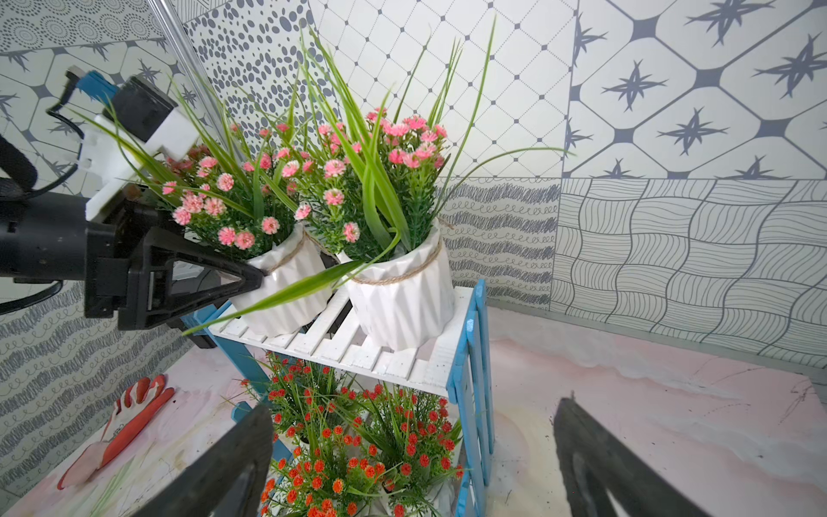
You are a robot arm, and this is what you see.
EE-frame delta to the pink plant at (271, 225): Left: 111 mm, up: 5 mm and forward: 150 mm
